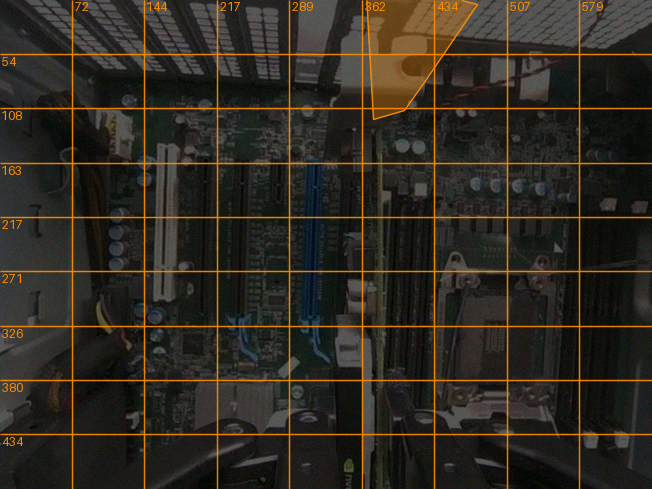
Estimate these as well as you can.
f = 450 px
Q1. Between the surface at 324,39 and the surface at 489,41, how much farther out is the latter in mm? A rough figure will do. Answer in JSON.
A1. {"result_mm": 39}

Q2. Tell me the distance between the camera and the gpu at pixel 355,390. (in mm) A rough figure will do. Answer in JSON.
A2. {"result_mm": 132}

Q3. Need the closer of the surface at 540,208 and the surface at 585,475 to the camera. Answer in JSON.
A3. {"result": "surface at 585,475"}

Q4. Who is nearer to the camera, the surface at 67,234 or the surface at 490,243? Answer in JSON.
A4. {"result": "surface at 67,234"}

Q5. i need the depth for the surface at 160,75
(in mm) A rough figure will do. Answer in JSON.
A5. {"result_mm": 249}

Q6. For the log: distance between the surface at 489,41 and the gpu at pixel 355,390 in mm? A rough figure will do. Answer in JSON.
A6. {"result_mm": 197}

